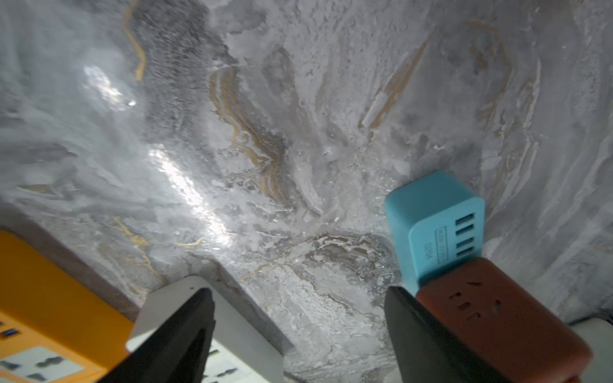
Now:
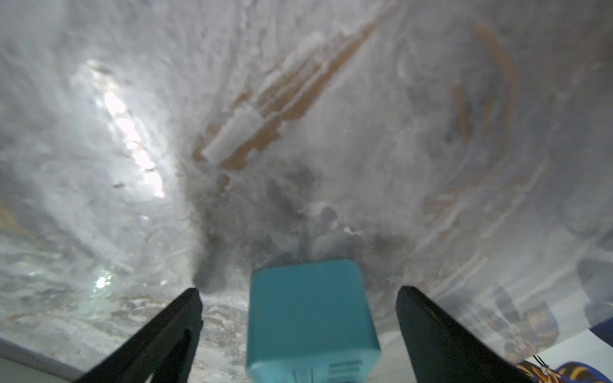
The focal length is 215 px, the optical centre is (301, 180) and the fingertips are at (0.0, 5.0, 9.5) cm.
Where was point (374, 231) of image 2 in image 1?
[452, 143]
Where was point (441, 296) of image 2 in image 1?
[518, 189]
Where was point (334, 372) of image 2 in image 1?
[459, 232]
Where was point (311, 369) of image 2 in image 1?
[445, 229]
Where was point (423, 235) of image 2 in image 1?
[483, 137]
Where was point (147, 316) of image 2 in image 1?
[324, 254]
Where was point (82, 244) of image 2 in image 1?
[303, 197]
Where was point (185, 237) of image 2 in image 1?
[351, 179]
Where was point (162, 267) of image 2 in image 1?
[337, 205]
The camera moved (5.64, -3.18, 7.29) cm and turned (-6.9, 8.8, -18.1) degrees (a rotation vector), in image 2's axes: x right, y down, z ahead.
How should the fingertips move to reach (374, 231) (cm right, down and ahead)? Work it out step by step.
Match in image 1: (452, 143)
Lens distortion: small, but non-square pixels can throw off triangulation
Depth: about 8.8 cm
Right of the camera = (x - centre x) * depth / focal length = (374 - 301) * 8.8 / 215 = 3.0 cm
Down from the camera = (y - centre y) * depth / focal length = (231 - 180) * 8.8 / 215 = 2.1 cm
Offset = (right, down, depth) - fingertips = (3.0, 2.1, 8.8) - (0.0, 5.0, 9.5) = (3.0, -2.9, -0.7) cm
Would closing now pinch that exact spot? no
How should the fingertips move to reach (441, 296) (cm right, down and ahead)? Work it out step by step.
Match in image 1: (518, 189)
Lens distortion: small, but non-square pixels can throw off triangulation
Depth: about 13.0 cm
Right of the camera: about 8.5 cm
Down from the camera: about 6.6 cm
Offset = (right, down, depth) - fingertips = (8.5, 6.6, 13.0) - (0.0, 5.0, 9.5) = (8.5, 1.6, 3.5) cm
Would closing now pinch that exact spot? no
